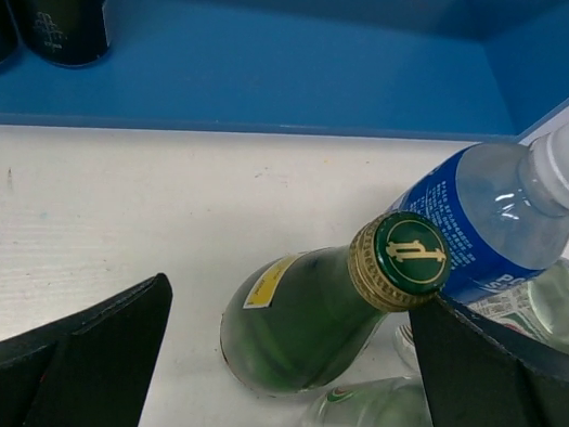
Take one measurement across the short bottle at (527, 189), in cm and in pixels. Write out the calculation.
Physical span ≈ 4.8 cm
Edge pixels: (498, 143), (564, 247)
Apparent span = √((564 − 498)² + (247 − 143)²) = 123 px
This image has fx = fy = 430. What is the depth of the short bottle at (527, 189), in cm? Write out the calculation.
Depth = focal length × physical span ÷ apparent span = 430 × 4.8 ÷ 123 = 16.8 cm
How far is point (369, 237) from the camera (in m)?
0.121
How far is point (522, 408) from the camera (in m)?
0.072
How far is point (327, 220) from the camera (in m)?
0.331
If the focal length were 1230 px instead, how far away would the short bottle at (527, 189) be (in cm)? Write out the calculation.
Depth = focal length × physical span ÷ apparent span = 1230 × 4.8 ÷ 123 = 48.0 cm
